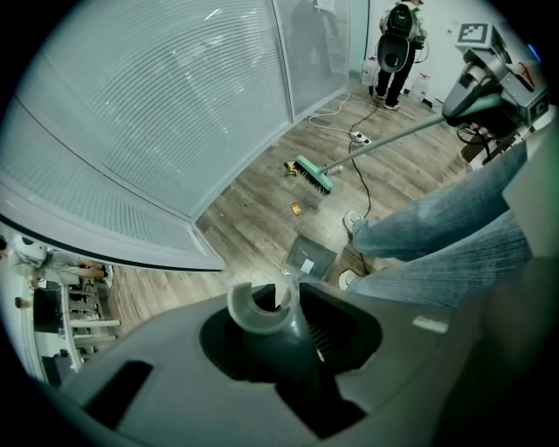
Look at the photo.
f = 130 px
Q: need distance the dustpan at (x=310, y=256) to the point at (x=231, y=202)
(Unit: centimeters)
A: 65.8
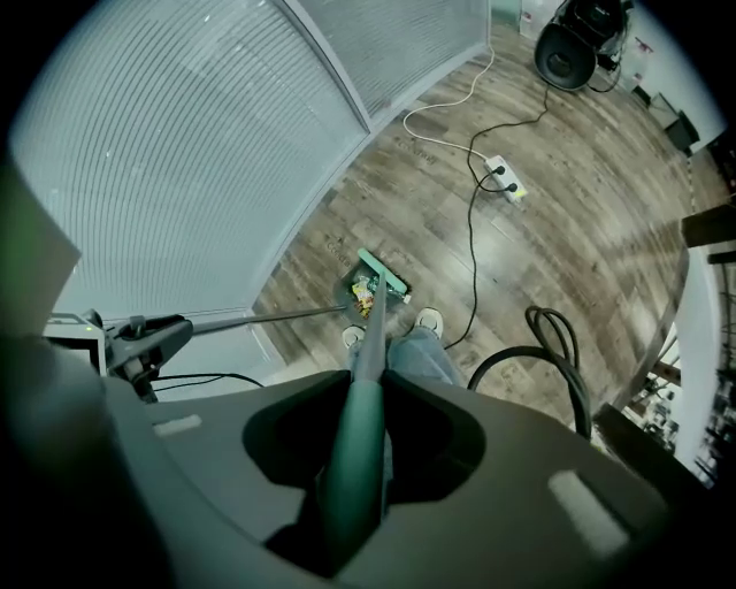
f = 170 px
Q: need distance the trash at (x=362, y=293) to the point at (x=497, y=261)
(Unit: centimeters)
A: 54.3
